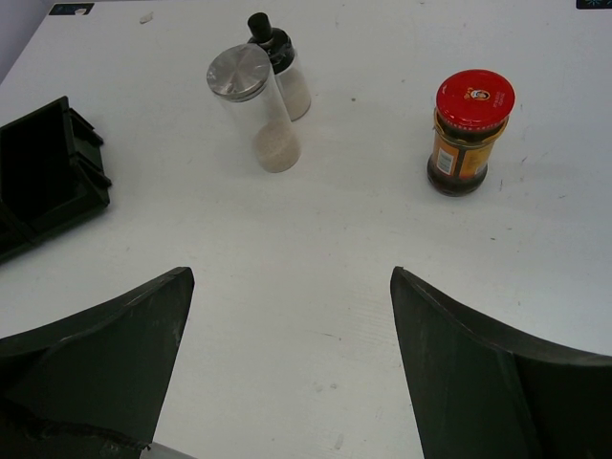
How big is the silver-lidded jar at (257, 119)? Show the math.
Physical size ~ 16.0 cm
Edge pixels: (229, 48), (278, 171)
Size in pixels = sqrt((278 - 229)**2 + (171 - 48)**2) = 132 px
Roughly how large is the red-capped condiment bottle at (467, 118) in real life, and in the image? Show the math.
Physical size ~ 13.9 cm
Edge pixels: (442, 192), (485, 70)
Size in pixels = sqrt((485 - 442)**2 + (192 - 70)**2) = 129 px
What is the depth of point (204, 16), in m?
0.68
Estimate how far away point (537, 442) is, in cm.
6.1
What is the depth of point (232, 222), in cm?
49.3
